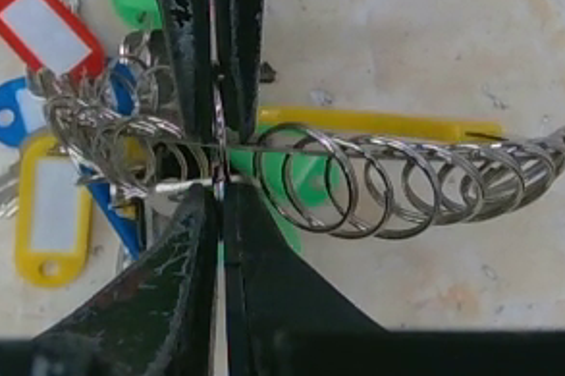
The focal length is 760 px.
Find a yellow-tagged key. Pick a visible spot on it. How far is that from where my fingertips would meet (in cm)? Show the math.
Where the fingertips would meet: pixel (227, 199), depth ≈ 14.9 cm
Yellow-tagged key: pixel (56, 207), depth ≈ 24.0 cm
Forward = object depth - fingertip depth = 24.0 - 14.9 = 9.1 cm
Right of the fingertips ≈ -5.7 cm
Down from the fingertips ≈ 1.5 cm
Straight-line distance = √(forward² + right² + down²) = √(9.1² + (-5.7)² + 1.5²) = 10.8 cm
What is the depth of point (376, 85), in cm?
26.6
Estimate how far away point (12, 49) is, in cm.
24.5
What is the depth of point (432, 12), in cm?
27.3
